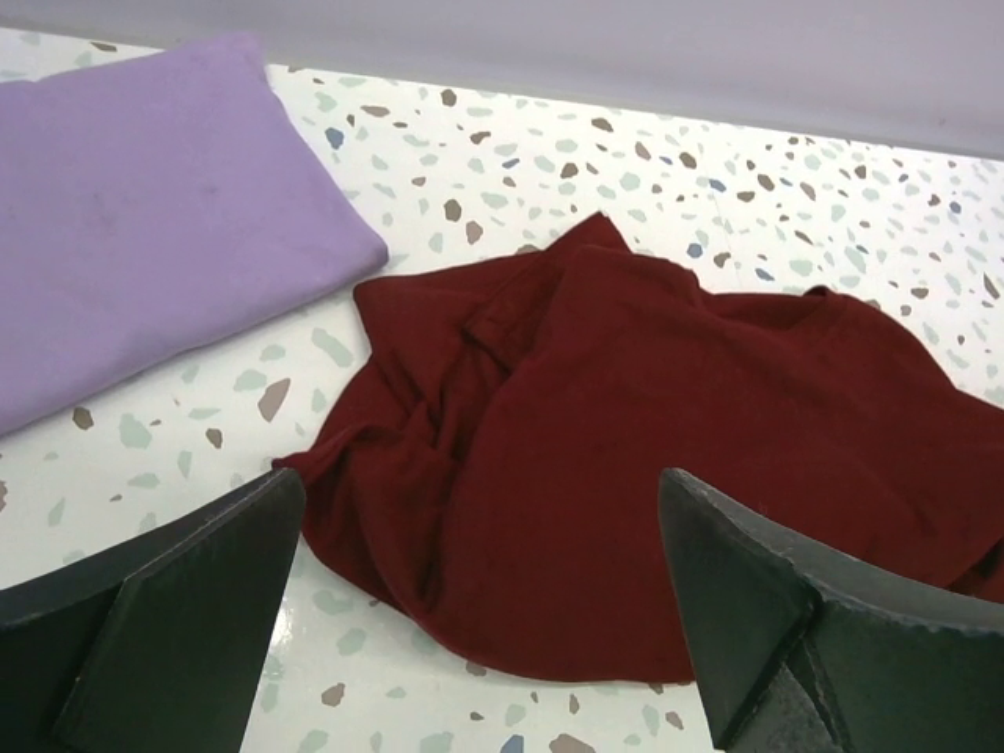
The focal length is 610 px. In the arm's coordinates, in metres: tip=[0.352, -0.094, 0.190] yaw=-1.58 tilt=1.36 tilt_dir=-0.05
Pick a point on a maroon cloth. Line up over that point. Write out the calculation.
Maroon cloth: at (482, 466)
Spot straight below the gripper: (430, 596)
Offset right in the image ≈ 0.021 m
Offset up in the image ≈ 0.060 m
Image right, in the arm's axes = (cos(yaw), sin(yaw)) = (cos(-1.58), sin(-1.58)) = (-0.009, -1.000)
Image up, in the arm's axes = (-sin(yaw), cos(yaw)) = (1.000, -0.009)
Move = offset right · image right + offset up · image up = 0.021 · (-0.009, -1.000) + 0.060 · (1.000, -0.009) = (0.060, -0.022) m
Goal = tip + move = (0.352, -0.094) + (0.060, -0.022) = (0.412, -0.116) m
Distance to move = √(0.060² + (-0.022)²) = 0.064 m
Lined up to begin with (within 0.02 m)? 0.064 ≥ 0.02, so no
